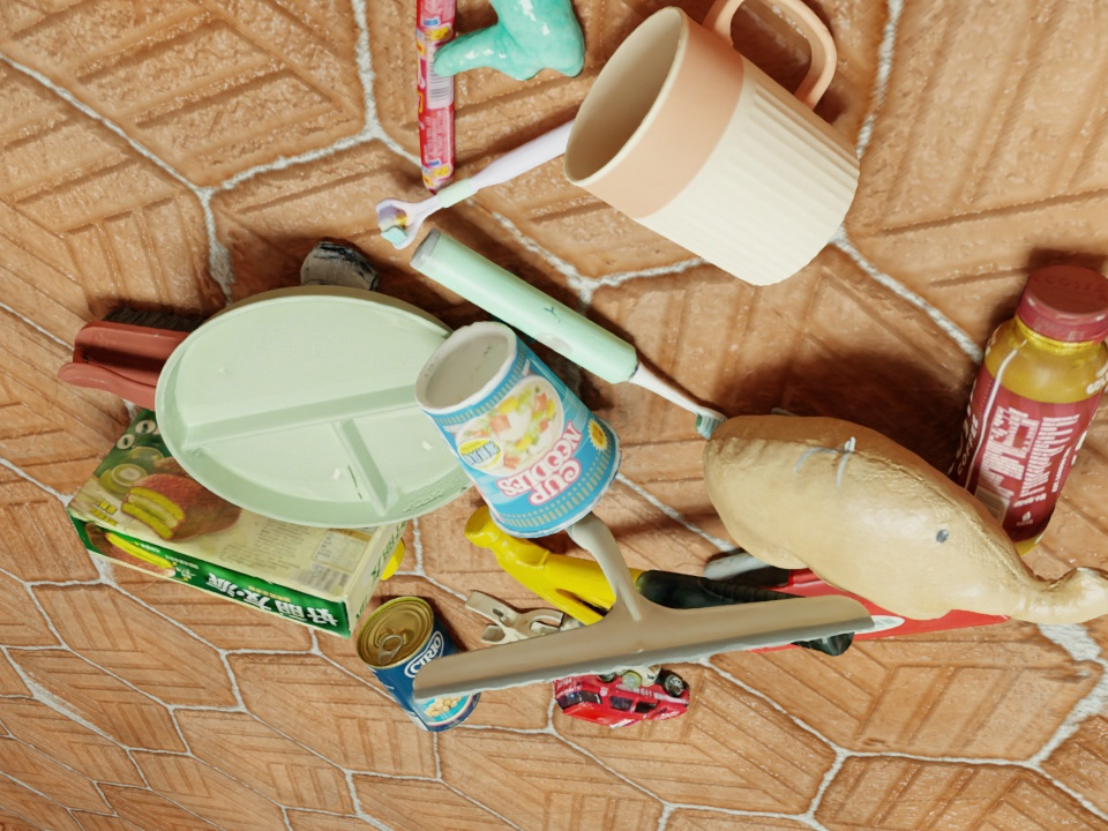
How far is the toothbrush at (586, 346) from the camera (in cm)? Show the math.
Edges: (419, 245), (720, 424)
Real span across the line of sight ≈ 20.8 cm
Span in pixels = √((720 - 419)² + (424 - 245)²) = 350 px
Focal length ≈ 1060 px
Distance = focal length · real span / span in pixels = 1060 · 20.8 / 350 = 63.0 cm
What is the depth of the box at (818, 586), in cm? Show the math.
Edges: (714, 555), (988, 625)
Real span across the line of sight ≈ 19.0 cm
Span in pixels = √((988 - 714)² + (625 - 555)²) = 283 px
Distance = focal length · real span / span in pixels = 1060 · 19.0 / 283 = 71.2 cm
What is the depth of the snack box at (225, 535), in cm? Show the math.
Edges: (95, 469), (371, 593)
Real span across the line of sight ≈ 23.9 cm
Span in pixels = √((371 - 95)² + (593 - 469)²) = 303 px
Distance = focal length · real span / span in pixels = 1060 · 23.9 / 303 = 83.6 cm
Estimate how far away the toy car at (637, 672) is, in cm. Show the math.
Edges: (560, 628), (654, 682)
Real span across the line of sight ≈ 8.8 cm
Span in pixels = √((654 - 560)² + (682 - 628)²) = 108 px
Distance = focal length · real span / span in pixels = 1060 · 8.8 / 108 = 86.4 cm
